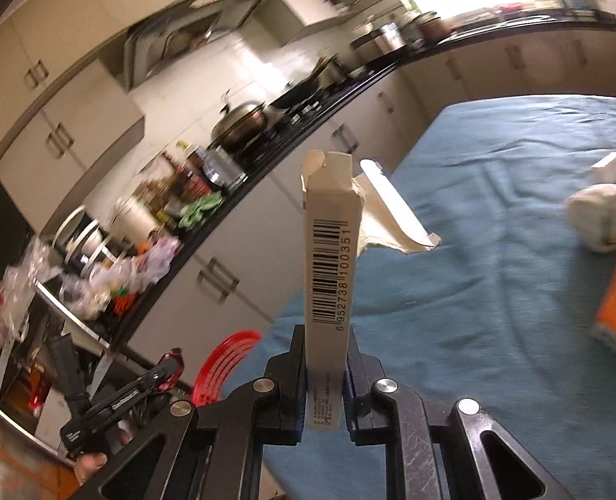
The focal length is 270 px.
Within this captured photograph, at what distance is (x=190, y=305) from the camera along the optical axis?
2.690 ft

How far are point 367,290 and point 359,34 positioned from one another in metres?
1.76

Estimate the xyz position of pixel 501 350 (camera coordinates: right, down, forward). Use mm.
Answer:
(139, 70, 146)

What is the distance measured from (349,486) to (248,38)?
1971mm

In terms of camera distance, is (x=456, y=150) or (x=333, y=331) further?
(x=456, y=150)

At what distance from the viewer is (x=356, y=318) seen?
0.26 m

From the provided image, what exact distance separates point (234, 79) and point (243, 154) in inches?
23.52

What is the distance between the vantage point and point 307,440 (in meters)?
0.19

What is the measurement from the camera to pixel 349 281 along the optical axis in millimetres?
69

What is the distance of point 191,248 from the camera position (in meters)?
0.81

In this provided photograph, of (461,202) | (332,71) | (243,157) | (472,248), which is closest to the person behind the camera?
(472,248)

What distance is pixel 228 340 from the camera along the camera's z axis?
0.50 m

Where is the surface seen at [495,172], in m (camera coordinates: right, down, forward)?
(0.235, -0.102, 0.270)

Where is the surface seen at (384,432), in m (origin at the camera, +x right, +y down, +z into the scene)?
(0.021, 0.052, 0.062)

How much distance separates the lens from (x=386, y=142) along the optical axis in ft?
4.18

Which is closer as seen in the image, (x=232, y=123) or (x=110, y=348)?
(x=110, y=348)

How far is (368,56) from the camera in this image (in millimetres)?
1344

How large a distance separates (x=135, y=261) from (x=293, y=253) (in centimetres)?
57.6

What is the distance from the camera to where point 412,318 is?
21.7 cm

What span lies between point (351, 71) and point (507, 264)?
185.3cm

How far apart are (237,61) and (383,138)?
99.3 centimetres

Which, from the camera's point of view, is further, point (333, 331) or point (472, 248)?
point (472, 248)

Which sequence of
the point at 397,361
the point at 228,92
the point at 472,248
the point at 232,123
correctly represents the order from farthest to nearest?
the point at 228,92 > the point at 232,123 > the point at 472,248 > the point at 397,361
